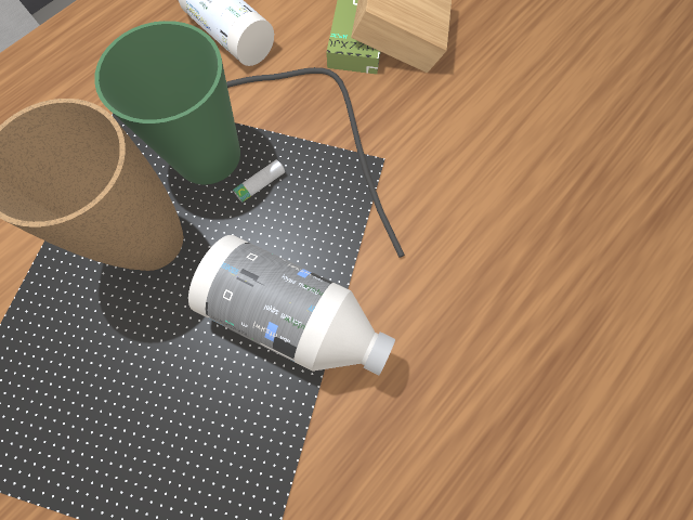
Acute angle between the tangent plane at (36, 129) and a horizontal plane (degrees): 90 degrees
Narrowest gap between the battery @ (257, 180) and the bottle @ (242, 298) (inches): 2.0 inches
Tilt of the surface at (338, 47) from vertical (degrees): 90 degrees
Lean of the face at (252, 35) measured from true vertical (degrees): 0 degrees
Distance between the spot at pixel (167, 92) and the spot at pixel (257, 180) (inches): 4.2 inches
